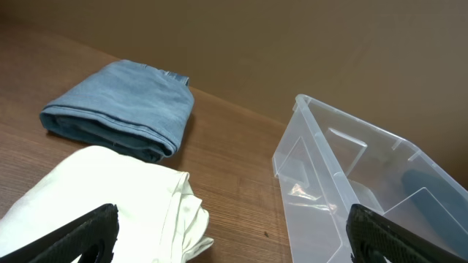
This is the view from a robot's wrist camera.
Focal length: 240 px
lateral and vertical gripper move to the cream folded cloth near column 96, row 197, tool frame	left by 0.113 meters and down by 0.061 meters
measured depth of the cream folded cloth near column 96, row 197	0.193 meters
